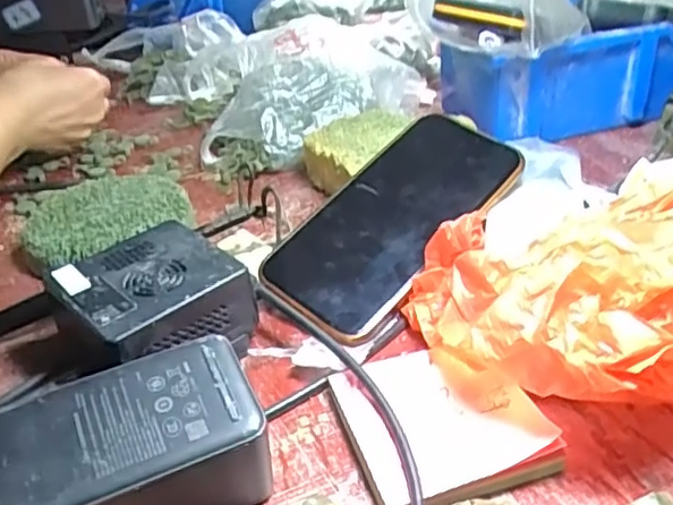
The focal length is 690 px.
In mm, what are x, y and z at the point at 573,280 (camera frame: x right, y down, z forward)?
(93, 11, 270)

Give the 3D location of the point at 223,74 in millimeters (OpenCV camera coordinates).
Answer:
(-115, -182, 700)

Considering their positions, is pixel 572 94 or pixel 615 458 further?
pixel 572 94

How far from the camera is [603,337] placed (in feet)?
0.867

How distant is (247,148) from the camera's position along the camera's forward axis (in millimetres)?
533

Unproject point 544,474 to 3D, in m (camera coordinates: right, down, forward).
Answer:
(0.083, 0.089, 0.275)

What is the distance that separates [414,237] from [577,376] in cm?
14.5

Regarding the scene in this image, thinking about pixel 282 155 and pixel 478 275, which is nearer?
pixel 478 275

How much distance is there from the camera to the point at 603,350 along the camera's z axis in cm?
26.4

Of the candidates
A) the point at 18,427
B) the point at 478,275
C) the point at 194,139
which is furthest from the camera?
the point at 194,139

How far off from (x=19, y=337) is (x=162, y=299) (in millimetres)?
114

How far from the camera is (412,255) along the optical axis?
1.222 feet

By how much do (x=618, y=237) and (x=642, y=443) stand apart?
8.7cm

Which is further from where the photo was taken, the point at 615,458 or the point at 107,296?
the point at 107,296

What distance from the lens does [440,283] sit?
36.1 centimetres

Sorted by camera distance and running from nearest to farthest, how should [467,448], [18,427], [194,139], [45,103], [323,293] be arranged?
1. [18,427]
2. [467,448]
3. [323,293]
4. [45,103]
5. [194,139]

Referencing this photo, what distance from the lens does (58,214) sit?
44.0 cm

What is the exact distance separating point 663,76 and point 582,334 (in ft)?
1.152

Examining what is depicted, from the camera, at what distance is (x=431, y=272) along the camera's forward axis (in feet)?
1.185

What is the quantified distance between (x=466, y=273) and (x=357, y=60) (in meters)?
0.292

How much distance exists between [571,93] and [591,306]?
0.989 feet

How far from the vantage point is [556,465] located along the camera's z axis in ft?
0.900

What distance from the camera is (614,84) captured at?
1.731 feet
